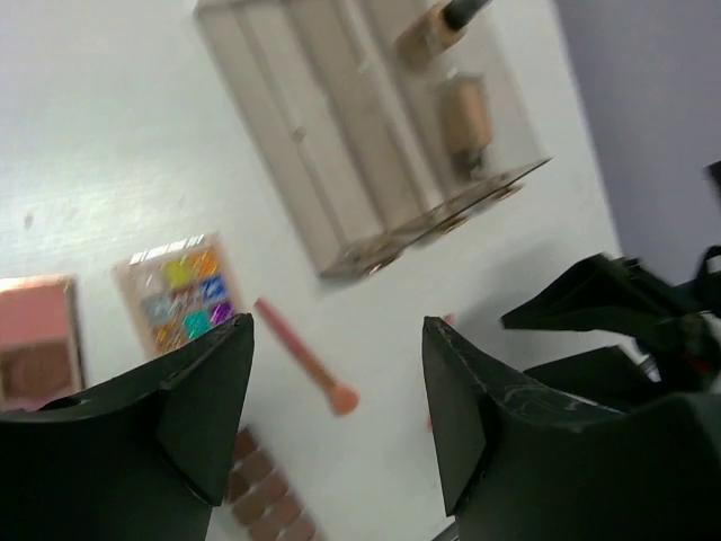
Input: how much further forward from the jaw tips to the slim pink brush at x=344, y=399
Use a full sentence.
Output: Projected onto the approach axis, the distance from the fingertips to the slim pink brush at x=344, y=399 comes to 2.6 inches.
Input: how much further forward from the jaw tips to the multicoloured palette at x=181, y=293
Use a full sentence.
Output: Projected onto the approach axis, the distance from the fingertips to the multicoloured palette at x=181, y=293 comes to 3.9 inches.
Input: how much further forward from the jaw tips to the pink palette at x=41, y=371
Use a full sentence.
Output: Projected onto the approach axis, the distance from the fingertips to the pink palette at x=41, y=371 comes to 1.4 inches.
Input: Left or right of the gripper: the pink palette at x=41, y=371? Use a full sentence.
Output: In this image, the pink palette at x=41, y=371 sits on the gripper's left.
Input: Give the lateral move that would center the gripper on the multicoloured palette at x=181, y=293. Use a full sentence.
Output: Measured left/right from the fingertips, the multicoloured palette at x=181, y=293 sits 4.4 inches to the left.
